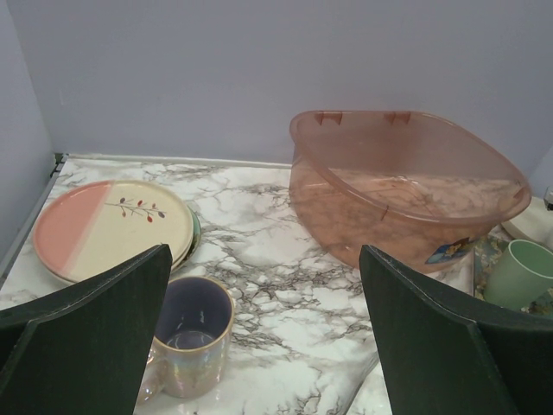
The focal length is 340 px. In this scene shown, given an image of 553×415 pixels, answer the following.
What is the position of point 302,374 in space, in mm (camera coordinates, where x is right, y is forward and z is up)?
(30, 422, -204)

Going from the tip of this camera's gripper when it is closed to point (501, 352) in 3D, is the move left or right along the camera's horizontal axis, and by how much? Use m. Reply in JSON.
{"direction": "right", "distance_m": 0.043}

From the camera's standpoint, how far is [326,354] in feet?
1.467

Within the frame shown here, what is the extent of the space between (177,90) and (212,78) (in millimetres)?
72

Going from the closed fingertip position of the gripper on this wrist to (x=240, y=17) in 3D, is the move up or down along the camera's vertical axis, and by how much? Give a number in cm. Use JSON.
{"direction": "up", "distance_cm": 35.0}

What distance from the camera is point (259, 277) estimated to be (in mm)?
525

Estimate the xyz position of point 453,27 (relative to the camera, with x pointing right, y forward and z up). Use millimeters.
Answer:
(331, 635, 350)

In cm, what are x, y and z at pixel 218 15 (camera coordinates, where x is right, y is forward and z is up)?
(-10.2, 56.7, 33.0)

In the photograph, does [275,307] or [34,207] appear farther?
[34,207]

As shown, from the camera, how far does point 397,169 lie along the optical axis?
31.86 inches

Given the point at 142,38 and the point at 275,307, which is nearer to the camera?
the point at 275,307

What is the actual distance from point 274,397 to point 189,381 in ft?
0.353

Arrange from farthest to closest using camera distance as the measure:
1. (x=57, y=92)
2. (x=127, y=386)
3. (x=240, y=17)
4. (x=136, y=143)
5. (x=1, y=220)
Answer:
(x=136, y=143) → (x=57, y=92) → (x=240, y=17) → (x=1, y=220) → (x=127, y=386)

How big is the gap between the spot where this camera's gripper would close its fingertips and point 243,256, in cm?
40.8

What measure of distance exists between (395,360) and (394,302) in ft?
0.062

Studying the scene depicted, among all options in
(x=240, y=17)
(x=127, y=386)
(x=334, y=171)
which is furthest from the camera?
(x=334, y=171)

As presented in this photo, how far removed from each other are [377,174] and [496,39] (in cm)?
35.0

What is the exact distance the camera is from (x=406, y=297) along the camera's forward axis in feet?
0.317

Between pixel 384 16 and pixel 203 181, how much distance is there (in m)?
0.456

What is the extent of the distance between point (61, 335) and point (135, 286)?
0.038 meters

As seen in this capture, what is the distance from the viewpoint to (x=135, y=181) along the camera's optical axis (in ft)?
1.860

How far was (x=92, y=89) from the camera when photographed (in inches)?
24.35

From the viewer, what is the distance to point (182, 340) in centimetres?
40.0

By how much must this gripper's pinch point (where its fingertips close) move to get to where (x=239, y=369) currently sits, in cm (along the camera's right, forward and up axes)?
(-4.1, 26.4, -17.5)

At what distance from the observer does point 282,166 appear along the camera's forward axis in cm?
77.4

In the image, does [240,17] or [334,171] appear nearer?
[240,17]

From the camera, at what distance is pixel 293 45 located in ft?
2.020
